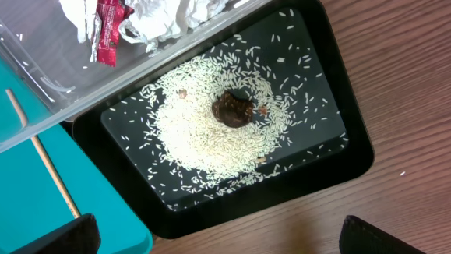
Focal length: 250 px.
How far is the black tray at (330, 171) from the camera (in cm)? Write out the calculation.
Actual size: about 28.0 cm
Edge pixels: (95, 164), (346, 77)
Apparent size = sqrt((346 - 95)^2 + (164 - 77)^2) = 266 px
Depth = focal length * actual size / apparent size = 250 * 28.0 / 266 = 26.3 cm
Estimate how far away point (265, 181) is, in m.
0.314
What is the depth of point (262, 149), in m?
0.294
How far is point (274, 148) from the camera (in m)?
0.293
